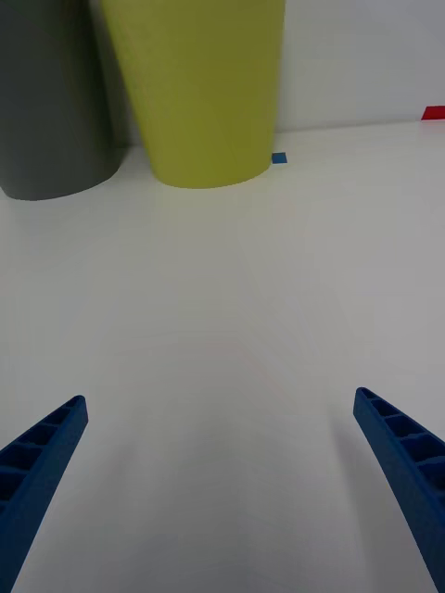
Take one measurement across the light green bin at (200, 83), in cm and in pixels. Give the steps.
Real size ≈ 16.5 cm
Edge pixels: (128, 94), (277, 94)
Size in pixels = 277 - 128 = 149 px
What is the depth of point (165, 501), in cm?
16.6
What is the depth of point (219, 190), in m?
0.420
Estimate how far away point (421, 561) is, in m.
0.141
